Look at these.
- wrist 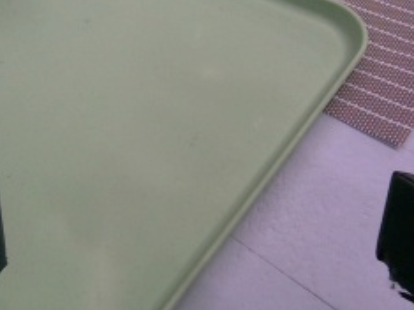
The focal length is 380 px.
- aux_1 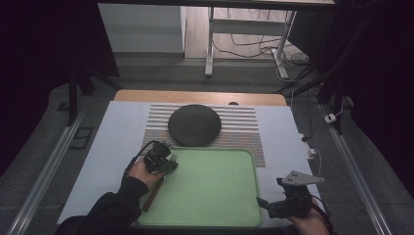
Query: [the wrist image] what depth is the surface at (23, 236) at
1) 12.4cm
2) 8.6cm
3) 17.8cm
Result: 3
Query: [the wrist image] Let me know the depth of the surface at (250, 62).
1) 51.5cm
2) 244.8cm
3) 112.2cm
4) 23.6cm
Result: 4
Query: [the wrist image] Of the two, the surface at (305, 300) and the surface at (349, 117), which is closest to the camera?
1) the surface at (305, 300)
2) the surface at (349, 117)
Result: 1
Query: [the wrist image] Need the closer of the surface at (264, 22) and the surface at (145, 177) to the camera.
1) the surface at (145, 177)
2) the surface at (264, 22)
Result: 1
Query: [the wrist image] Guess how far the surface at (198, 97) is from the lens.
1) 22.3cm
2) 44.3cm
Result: 1
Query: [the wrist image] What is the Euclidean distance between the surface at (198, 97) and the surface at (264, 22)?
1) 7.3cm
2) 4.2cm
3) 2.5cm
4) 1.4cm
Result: 1
